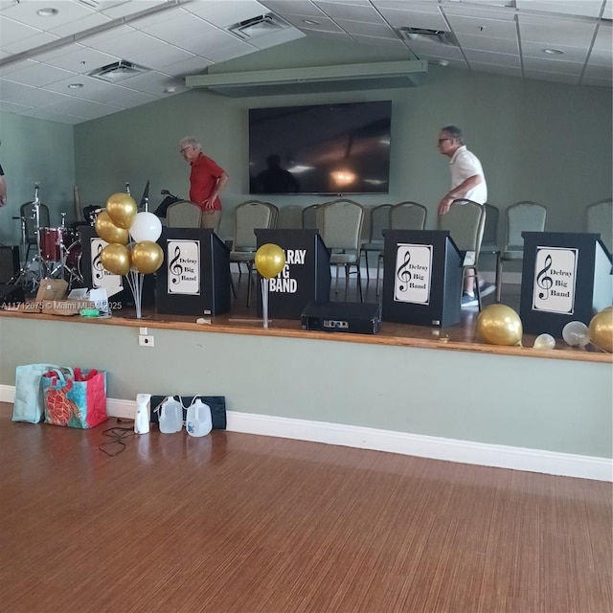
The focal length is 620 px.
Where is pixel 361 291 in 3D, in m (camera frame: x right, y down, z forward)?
(0.50, -0.14, 5.69)

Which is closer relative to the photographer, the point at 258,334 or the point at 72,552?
the point at 72,552

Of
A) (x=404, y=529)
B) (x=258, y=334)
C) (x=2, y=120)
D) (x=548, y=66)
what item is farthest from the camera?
(x=2, y=120)

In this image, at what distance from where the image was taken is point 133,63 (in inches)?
276

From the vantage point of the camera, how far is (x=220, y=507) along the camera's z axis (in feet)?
8.87

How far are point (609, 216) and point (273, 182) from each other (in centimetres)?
417

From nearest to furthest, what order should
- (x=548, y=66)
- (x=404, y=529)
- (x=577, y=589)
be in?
(x=577, y=589) < (x=404, y=529) < (x=548, y=66)

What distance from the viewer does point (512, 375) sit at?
3098 mm

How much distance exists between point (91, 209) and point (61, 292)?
3.60m

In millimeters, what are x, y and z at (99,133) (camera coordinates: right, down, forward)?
(-2969, -2475, 8938)

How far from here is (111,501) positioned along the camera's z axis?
9.02 ft

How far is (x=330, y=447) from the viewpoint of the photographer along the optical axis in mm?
3389

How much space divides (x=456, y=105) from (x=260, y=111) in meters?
2.43

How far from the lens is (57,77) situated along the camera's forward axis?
7090mm

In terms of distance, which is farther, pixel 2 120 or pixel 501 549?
pixel 2 120

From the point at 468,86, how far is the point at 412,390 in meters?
4.95

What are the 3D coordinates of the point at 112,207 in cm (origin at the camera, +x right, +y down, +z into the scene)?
(-117, -60, 377)

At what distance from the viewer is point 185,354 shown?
12.1 feet

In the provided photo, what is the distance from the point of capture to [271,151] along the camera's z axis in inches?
311

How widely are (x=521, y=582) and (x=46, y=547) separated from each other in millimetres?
1749

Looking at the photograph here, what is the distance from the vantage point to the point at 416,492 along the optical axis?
113 inches

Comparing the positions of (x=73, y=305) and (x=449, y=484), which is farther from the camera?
(x=73, y=305)

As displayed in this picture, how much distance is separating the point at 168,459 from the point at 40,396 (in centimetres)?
110
